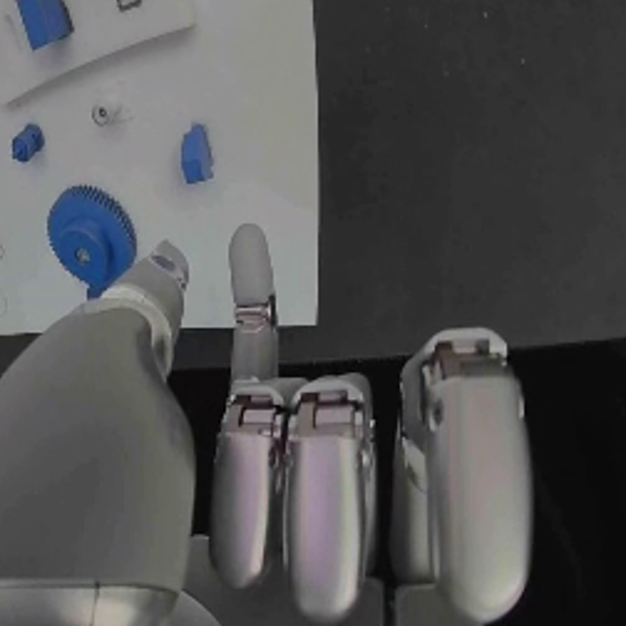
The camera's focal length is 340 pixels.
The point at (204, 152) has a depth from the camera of 0.15 m.
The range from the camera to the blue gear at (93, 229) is 0.16 m.
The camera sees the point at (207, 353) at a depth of 0.26 m.
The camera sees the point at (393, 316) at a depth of 0.24 m.
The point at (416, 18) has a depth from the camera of 0.14 m.
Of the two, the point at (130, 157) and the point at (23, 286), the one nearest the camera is the point at (130, 157).
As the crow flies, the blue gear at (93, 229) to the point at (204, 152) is 0.08 m.
